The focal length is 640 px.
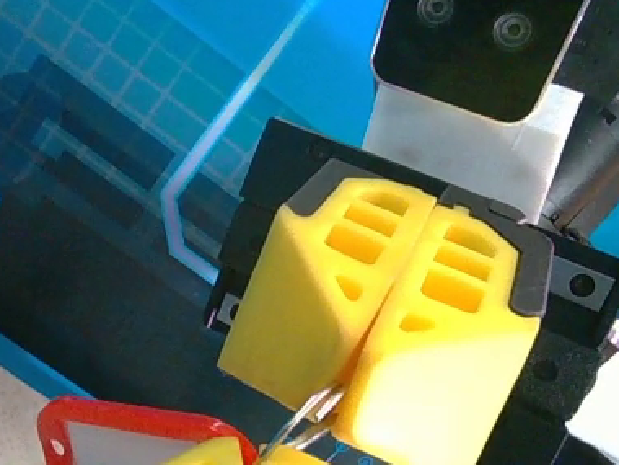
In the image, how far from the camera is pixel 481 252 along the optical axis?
0.442 ft

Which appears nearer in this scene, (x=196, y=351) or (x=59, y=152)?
(x=59, y=152)

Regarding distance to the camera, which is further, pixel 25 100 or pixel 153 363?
pixel 153 363

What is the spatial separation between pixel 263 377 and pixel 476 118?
0.093 metres

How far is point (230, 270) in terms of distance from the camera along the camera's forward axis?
0.597ft

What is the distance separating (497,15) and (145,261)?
59.5cm

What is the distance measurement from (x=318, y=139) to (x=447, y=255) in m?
0.057

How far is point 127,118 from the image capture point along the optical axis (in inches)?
25.62

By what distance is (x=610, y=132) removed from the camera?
22.8 centimetres

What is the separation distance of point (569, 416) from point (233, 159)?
0.539 meters

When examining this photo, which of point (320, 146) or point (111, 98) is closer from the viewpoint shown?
point (320, 146)

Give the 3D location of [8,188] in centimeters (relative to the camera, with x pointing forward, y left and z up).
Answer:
(66.6, 33.0, 4.9)

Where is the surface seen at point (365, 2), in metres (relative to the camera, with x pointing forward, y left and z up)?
(0.629, -0.053, 0.222)

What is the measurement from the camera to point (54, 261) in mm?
691

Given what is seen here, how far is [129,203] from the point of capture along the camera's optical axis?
676 millimetres

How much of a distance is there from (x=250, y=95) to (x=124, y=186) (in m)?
0.167

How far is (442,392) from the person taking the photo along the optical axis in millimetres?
99

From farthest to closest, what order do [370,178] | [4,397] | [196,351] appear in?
1. [196,351]
2. [4,397]
3. [370,178]

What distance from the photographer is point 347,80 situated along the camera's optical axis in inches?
25.56

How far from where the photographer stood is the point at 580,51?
15.5 cm

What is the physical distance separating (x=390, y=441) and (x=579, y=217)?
178 millimetres

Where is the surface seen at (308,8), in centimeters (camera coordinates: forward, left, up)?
(62.9, 0.2, 21.8)

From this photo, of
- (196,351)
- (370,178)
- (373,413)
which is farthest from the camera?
(196,351)
